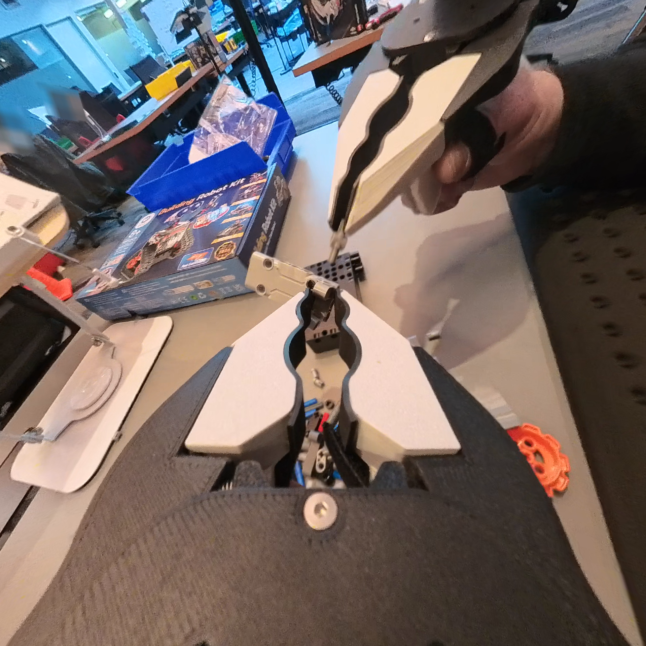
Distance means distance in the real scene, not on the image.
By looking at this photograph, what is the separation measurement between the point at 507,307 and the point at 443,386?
0.624ft

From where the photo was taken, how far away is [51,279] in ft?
8.301

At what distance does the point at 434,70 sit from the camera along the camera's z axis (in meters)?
0.139

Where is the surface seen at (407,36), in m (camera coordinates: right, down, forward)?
(0.048, -0.162, 0.153)

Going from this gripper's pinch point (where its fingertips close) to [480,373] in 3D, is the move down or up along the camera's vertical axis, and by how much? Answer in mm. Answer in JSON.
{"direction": "down", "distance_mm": 53}

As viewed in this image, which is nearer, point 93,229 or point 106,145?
point 106,145

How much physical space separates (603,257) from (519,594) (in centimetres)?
25.4

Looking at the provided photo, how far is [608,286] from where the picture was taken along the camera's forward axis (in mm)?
186

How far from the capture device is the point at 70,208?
109.89 inches

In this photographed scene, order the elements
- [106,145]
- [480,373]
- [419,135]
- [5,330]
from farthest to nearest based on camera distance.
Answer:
[106,145] > [5,330] > [480,373] > [419,135]

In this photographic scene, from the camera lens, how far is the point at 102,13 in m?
4.964

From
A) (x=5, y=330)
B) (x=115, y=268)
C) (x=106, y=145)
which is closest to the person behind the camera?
(x=115, y=268)

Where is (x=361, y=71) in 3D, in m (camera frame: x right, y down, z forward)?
(0.024, -0.157, 0.169)

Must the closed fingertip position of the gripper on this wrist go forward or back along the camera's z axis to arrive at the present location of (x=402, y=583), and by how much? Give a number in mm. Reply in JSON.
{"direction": "back", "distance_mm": 111}

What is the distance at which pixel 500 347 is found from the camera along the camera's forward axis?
0.686ft

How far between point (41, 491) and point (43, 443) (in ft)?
0.212

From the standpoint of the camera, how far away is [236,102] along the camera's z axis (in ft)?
1.736

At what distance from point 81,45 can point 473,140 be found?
8.165m

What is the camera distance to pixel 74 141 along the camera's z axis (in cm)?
233.7

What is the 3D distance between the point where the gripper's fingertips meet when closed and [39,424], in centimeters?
46.6

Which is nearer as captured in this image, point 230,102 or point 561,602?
point 561,602

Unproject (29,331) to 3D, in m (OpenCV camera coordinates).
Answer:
(-1.102, 0.032, 1.016)

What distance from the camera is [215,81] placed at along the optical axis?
8.260 ft

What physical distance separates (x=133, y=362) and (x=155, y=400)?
0.297ft

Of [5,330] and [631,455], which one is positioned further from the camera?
[5,330]

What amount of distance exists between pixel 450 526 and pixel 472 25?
0.672 ft

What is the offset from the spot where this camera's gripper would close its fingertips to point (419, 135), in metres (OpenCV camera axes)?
(0.045, -0.073, -0.024)
